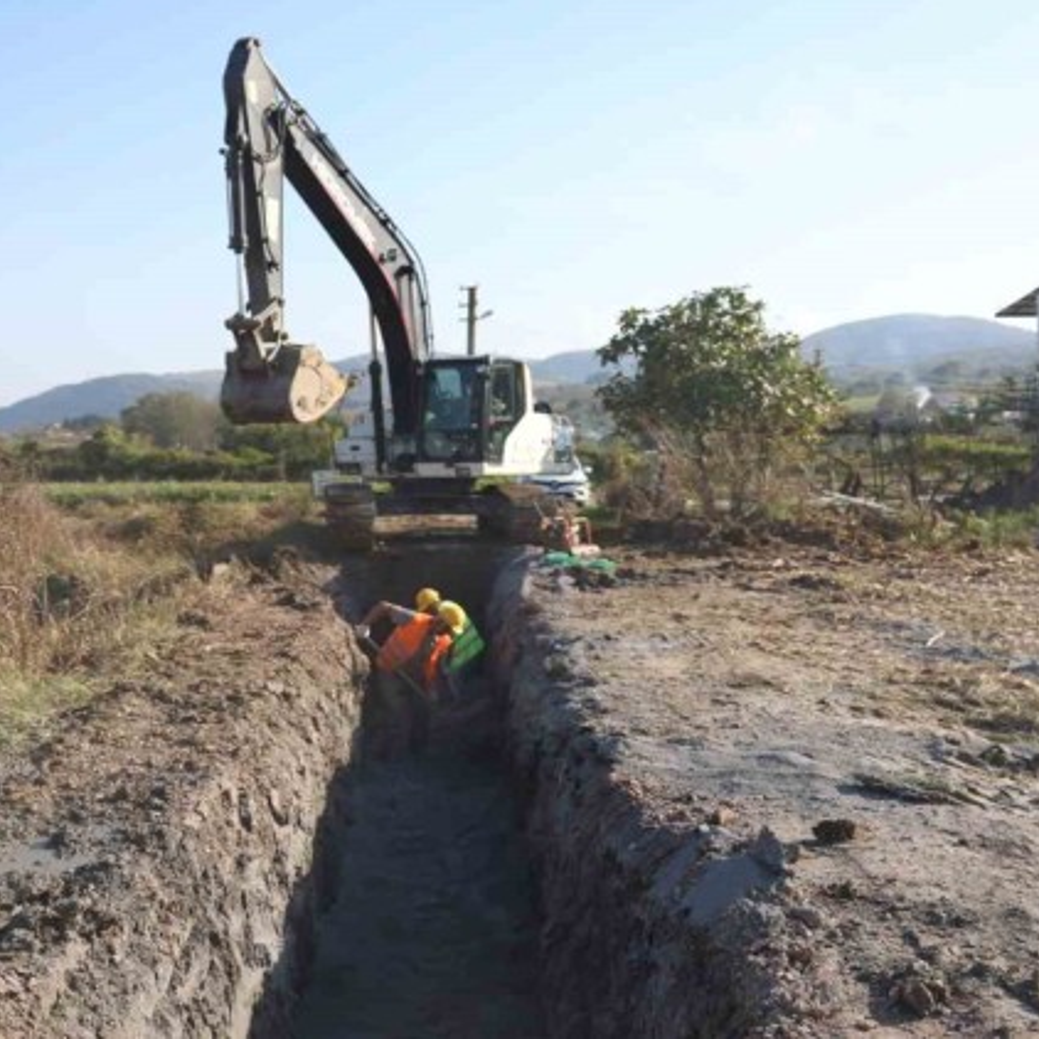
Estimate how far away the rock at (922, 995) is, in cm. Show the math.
Edges: (889, 993), (948, 993)
Real span ≈ 16.6 cm
Span in pixels = 948 − 889 = 59 px
Focal length ≈ 1560 px
Distance = focal length × real span ÷ span in pixels = 1560 × 16.6 ÷ 59 = 438.9 cm
